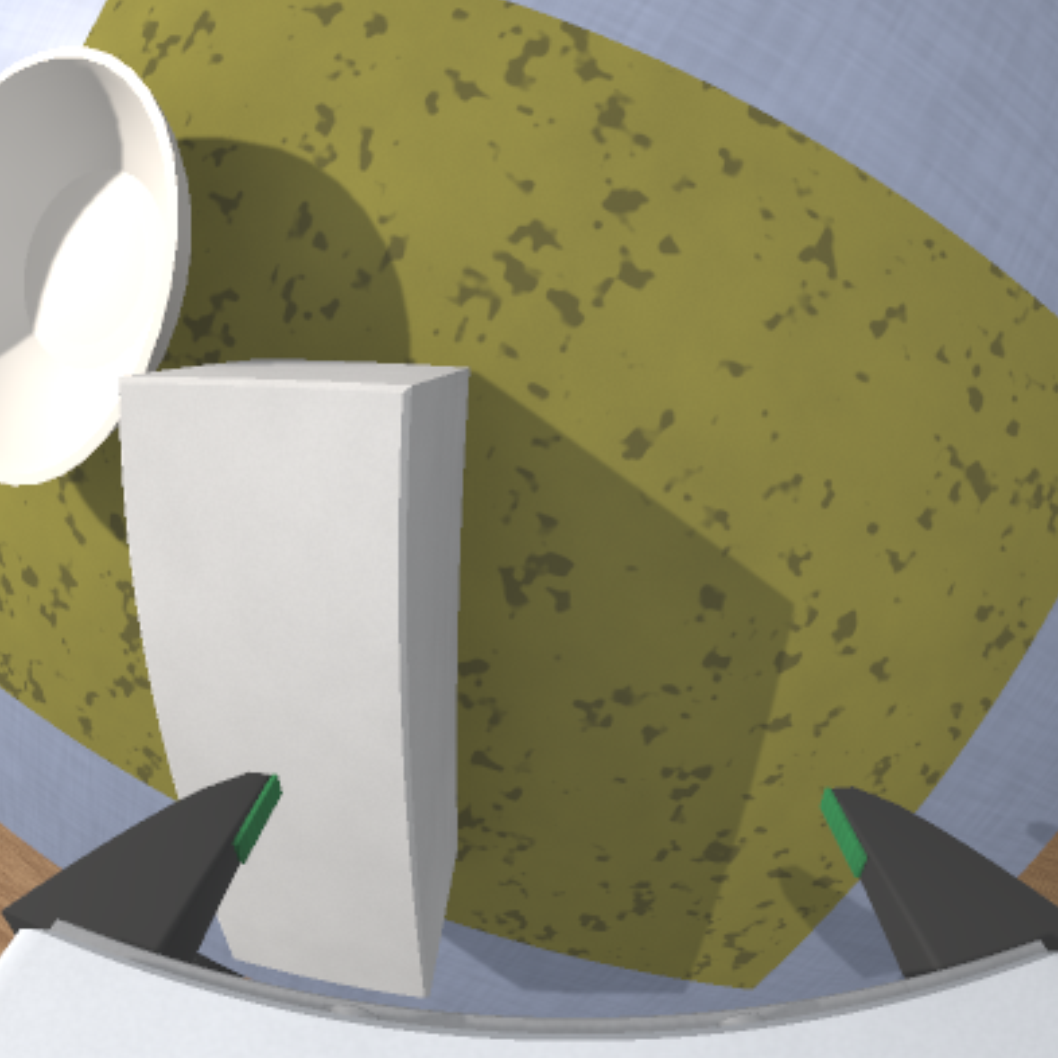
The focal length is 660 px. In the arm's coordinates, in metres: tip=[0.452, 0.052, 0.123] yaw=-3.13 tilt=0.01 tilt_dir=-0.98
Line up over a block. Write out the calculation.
Block: at (310, 639)
Spot straight below the gripper: (557, 590)
Offset right in the picture ~ -0.045 m
Offset up in the picture ~ 0.016 m (as if seen from straight overhead; perspective puts the point's pixel below the landing spot)
Picture right, in the arm's axes = (cos(yaw), sin(yaw)) = (cos(-3.13), sin(-3.13)) = (-1.000, -0.012)
Picture up, in the arm's axes = (-sin(yaw), cos(yaw)) = (0.012, -1.000)
Move = offset right * picture right + offset up * picture up = -0.045 * (-1.000, -0.012) + 0.016 * (0.012, -1.000) = (0.045, -0.015) m
Target = tip + move = (0.452, 0.052) + (0.045, -0.015) = (0.497, 0.037) m
Distance to move = sqrt(0.045**2 + (-0.015)**2) = 0.047 m
Lined up to begin with (within 0.02 m)? 0.047 >= 0.02, so no
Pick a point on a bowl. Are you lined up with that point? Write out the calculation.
Bowl: at (44, 262)
Spot straight below the gripper: (557, 590)
Offset right in the picture ~ -0.166 m
Offset up in the picture ~ 0.100 m
Picture right, in the arm's axes = (cos(yaw), sin(yaw)) = (cos(-3.13), sin(-3.13)) = (-1.000, -0.012)
Picture up, in the arm's axes = (-sin(yaw), cos(yaw)) = (0.012, -1.000)
Move = offset right * picture right + offset up * picture up = -0.166 * (-1.000, -0.012) + 0.100 * (0.012, -1.000) = (0.167, -0.098) m
Target = tip + move = (0.452, 0.052) + (0.167, -0.098) = (0.619, -0.046) m
Distance to move = sqrt(0.167**2 + (-0.098)**2) = 0.194 m
Lined up (within 0.02 m)? 0.194 >= 0.02, so no
